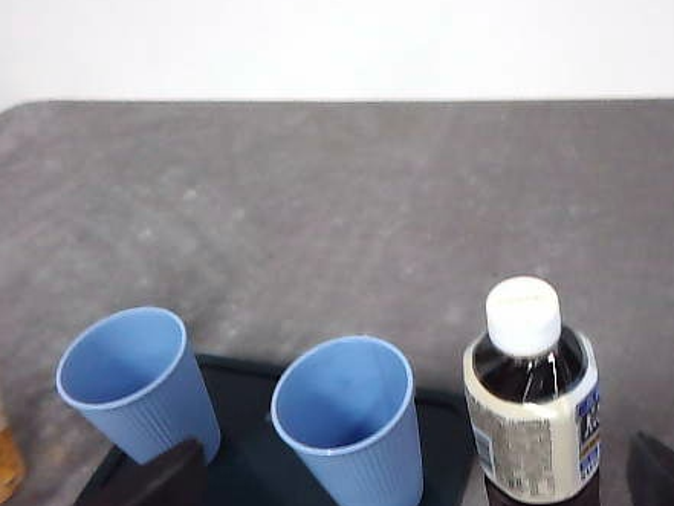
The bottle at x=531, y=370 appears at a camera distance of 29 centimetres.
The lateral correction needed for the bottle at x=531, y=370 is to the right.
